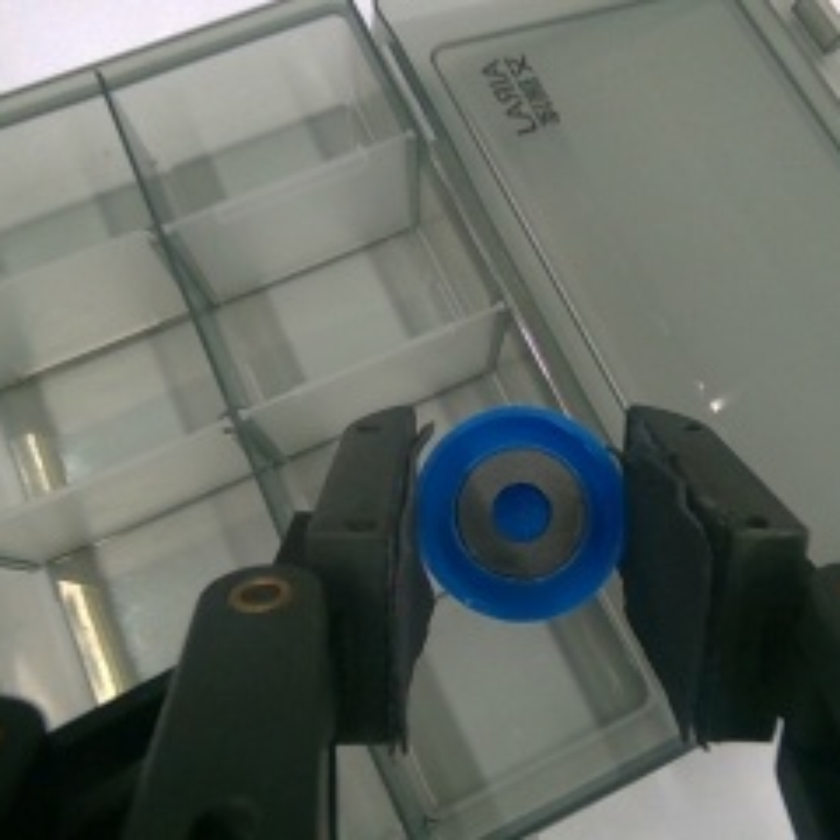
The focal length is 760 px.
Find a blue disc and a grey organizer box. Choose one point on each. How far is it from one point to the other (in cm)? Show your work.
Blue disc: at (519, 512), depth: about 9.2 cm
Grey organizer box: at (586, 208), depth: about 21.7 cm
Difference across the image: about 7.8 cm
Depth difference = 21.7 - 9.2 = 12.5 cm
Total distance = sqrt(difference across the image^2 + depth difference^2) = sqrt(7.8^2 + 12.5^2) = 14.7 cm
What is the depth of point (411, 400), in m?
0.197
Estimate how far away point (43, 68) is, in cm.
22.8
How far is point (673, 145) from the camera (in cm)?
22.4
